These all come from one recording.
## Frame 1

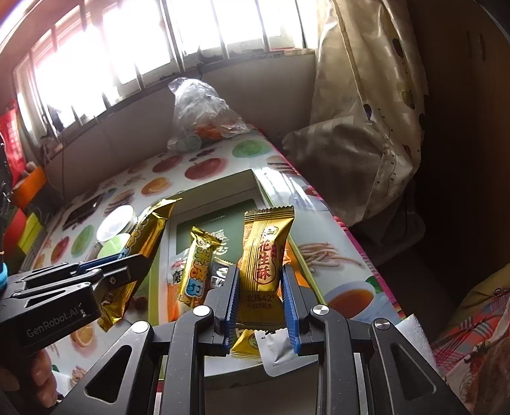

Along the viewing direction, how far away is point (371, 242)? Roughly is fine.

0.55m.

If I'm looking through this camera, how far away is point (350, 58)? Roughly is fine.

0.38m.

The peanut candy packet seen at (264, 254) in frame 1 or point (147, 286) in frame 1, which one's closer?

The peanut candy packet seen at (264, 254) in frame 1.

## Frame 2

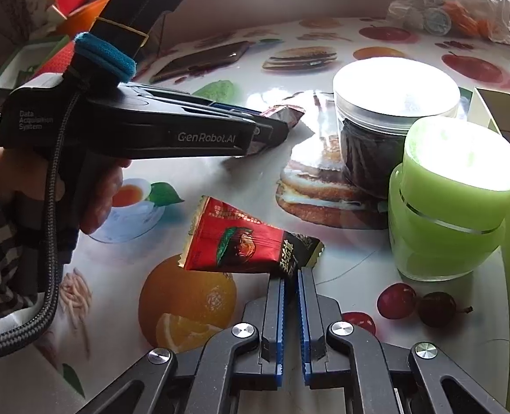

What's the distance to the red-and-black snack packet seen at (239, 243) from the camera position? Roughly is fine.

0.10m.

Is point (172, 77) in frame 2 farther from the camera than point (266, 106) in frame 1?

No.

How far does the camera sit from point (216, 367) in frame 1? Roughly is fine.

0.13m.

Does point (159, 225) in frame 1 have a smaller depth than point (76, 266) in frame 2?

Yes.

